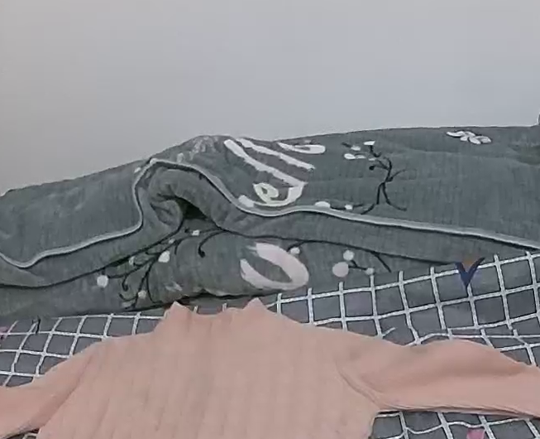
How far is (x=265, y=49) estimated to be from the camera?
1032 mm

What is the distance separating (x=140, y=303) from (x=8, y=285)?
0.242 meters

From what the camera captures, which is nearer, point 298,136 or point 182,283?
point 182,283

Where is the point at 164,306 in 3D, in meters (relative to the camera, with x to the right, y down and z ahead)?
(-0.158, 0.123, 0.742)

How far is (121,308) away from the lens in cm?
74.2

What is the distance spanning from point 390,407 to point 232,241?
0.352 m

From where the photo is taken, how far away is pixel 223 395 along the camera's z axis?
52.5cm

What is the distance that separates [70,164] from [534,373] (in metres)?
1.110

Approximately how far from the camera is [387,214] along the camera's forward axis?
0.694 metres

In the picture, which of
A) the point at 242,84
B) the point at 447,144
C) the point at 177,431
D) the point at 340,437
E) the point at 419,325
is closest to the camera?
the point at 340,437

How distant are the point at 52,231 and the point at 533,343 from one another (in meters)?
0.741

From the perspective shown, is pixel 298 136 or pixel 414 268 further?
pixel 298 136

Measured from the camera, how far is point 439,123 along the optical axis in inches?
38.83

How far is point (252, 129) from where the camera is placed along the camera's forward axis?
42.77 inches

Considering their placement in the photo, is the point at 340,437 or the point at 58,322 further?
the point at 58,322

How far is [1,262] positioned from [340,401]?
0.594m

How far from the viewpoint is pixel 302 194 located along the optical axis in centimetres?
77.1

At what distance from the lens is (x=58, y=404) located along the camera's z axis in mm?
541

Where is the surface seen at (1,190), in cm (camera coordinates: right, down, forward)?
(-74.4, -11.4, 127.0)

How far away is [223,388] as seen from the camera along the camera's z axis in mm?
536

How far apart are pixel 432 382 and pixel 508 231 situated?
270 mm

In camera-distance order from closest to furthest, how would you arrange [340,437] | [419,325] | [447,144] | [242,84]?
1. [340,437]
2. [419,325]
3. [447,144]
4. [242,84]

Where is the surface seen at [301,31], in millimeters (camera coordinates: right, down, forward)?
(48, -390, 1006)
